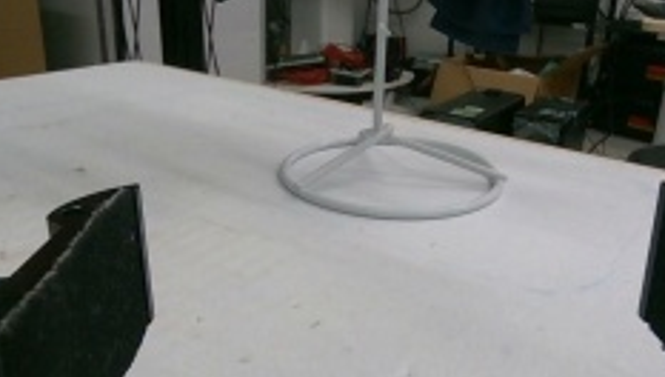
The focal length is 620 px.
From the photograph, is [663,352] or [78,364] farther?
[663,352]

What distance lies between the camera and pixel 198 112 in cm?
52.2

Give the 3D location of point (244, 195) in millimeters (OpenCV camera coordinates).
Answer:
(-50, 4, 354)

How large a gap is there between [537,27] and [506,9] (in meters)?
2.901

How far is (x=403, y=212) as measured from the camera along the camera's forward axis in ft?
1.081

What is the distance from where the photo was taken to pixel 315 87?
119.38 inches

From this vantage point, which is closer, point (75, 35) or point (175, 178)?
point (175, 178)

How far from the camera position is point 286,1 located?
123.38 inches

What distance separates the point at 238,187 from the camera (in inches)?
14.44

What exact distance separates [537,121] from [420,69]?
1.598 m

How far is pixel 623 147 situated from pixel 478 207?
2.567m

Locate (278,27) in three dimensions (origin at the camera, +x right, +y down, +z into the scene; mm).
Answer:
(-271, -808, 3116)

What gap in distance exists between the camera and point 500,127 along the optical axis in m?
1.743

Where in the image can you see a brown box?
(475, 75)

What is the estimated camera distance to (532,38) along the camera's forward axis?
10.001ft

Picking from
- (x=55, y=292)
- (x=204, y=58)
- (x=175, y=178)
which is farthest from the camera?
(x=204, y=58)

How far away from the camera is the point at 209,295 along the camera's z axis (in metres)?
0.254

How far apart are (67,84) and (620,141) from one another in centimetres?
256.9
